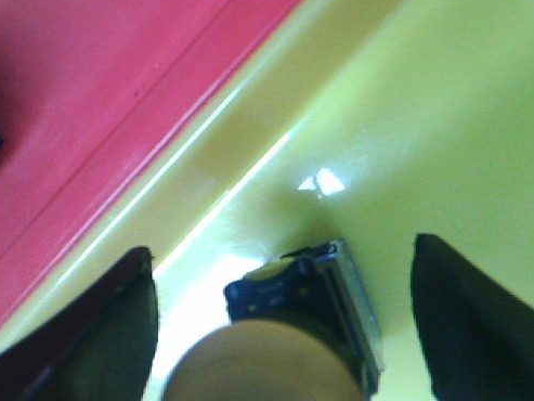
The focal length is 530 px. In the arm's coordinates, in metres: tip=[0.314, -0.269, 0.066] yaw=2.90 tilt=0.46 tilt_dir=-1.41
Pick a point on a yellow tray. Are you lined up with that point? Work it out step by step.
Yellow tray: pixel (441, 92)
Where the gripper would land: (297, 277)
Gap right in the picture ≈ 0.037 m
Gap up in the picture ≈ 0.046 m
Picture right, in the arm's axes = (cos(yaw), sin(yaw)) = (cos(2.90), sin(2.90)) = (-0.971, 0.239)
Picture up, in the arm's axes = (-sin(yaw), cos(yaw)) = (-0.239, -0.971)
Move = gap right · picture right + gap up · picture up = 0.037 · (-0.971, 0.239) + 0.046 · (-0.239, -0.971) = (-0.047, -0.036) m
New position = tip + move = (0.314, -0.269) + (-0.047, -0.036) = (0.267, -0.305) m
Distance to move = √((-0.047)² + (-0.036)²) = 0.059 m
Lined up (within 0.02 m)? 0.059 ≥ 0.02, so no
